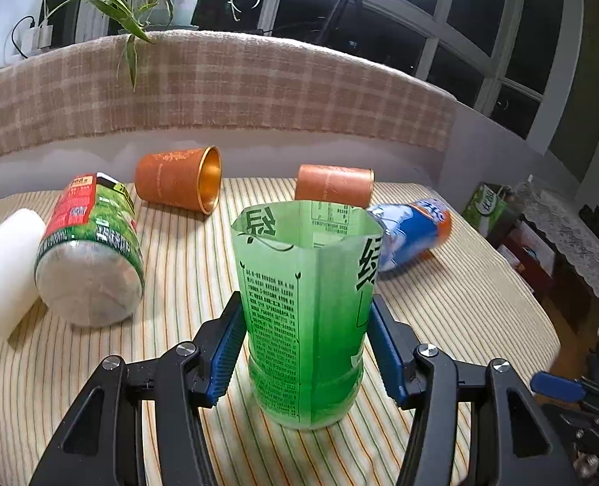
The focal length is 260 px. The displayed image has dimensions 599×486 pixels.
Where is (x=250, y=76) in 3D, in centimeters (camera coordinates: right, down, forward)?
(-6.5, -21.6, 28.9)

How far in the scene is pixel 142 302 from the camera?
7.09 inches

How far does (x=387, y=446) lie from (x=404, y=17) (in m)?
1.529

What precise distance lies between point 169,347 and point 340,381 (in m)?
0.123

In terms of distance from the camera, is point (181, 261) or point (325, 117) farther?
point (325, 117)

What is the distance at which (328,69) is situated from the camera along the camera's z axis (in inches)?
12.41

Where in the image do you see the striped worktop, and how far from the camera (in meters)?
(454,304), 0.253 meters

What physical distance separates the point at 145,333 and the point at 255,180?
0.252 metres

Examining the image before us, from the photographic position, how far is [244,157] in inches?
14.68

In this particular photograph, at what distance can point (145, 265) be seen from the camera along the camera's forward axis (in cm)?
20.7

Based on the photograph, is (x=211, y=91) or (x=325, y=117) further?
(x=325, y=117)

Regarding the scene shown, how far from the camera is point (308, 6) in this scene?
778 mm

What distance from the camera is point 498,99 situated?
4.317ft

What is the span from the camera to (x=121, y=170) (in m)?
0.306

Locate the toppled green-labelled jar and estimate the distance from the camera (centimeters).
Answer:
[91, 253], 11.6 centimeters

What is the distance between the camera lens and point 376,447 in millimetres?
134

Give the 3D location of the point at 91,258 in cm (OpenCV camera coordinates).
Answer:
(-12.0, 1.0, 11.7)

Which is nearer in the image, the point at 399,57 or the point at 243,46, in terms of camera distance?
the point at 243,46

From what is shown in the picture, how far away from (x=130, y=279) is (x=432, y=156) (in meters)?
0.591
